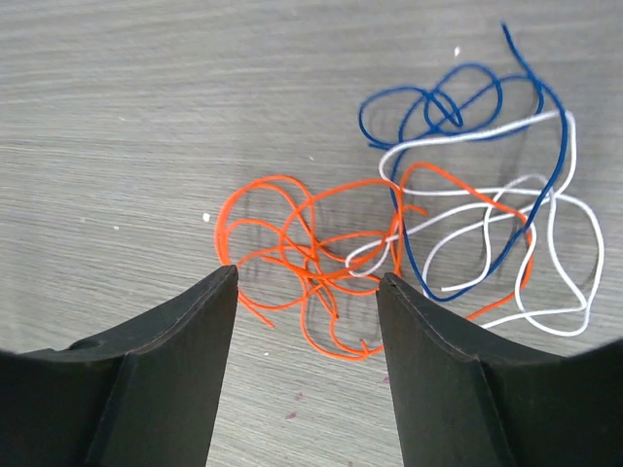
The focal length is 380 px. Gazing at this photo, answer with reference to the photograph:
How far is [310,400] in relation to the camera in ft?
0.78

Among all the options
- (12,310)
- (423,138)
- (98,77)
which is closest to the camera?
(423,138)

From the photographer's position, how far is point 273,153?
0.744ft

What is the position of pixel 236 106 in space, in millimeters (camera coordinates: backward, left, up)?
(-232, 47, 77)

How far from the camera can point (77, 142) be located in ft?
0.92

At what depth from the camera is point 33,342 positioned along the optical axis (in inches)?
12.91

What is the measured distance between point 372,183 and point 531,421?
165 mm

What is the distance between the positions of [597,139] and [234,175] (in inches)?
7.47

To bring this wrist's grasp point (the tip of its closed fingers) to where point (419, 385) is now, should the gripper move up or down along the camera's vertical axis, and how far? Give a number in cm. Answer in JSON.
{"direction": "down", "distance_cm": 2.0}

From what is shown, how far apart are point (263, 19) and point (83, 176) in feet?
0.58

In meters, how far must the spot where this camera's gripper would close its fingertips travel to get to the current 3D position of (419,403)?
0.07

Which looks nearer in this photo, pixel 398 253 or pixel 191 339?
pixel 191 339

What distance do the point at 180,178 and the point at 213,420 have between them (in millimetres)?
173

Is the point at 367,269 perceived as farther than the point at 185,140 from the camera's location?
No

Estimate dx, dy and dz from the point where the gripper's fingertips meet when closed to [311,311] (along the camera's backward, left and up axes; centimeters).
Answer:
(-8.1, -0.2, -2.9)

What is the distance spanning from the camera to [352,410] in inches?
8.98

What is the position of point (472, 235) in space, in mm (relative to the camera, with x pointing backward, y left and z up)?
(-193, -81, -1)

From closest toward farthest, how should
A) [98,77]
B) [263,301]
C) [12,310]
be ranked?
[263,301] → [98,77] → [12,310]

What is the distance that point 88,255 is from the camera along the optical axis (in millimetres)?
291

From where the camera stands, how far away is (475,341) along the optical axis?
0.260ft

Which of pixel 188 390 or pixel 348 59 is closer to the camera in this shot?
pixel 188 390

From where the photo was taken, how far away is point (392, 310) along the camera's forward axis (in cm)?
12.4

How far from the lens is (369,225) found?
0.693ft

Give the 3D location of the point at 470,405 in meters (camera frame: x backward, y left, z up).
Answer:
(-0.064, -0.027, -0.029)

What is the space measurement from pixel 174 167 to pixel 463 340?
0.22m

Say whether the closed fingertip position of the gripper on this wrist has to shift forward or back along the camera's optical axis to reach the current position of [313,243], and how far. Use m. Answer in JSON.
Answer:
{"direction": "forward", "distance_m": 0.072}

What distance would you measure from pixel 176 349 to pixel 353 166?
14.9cm
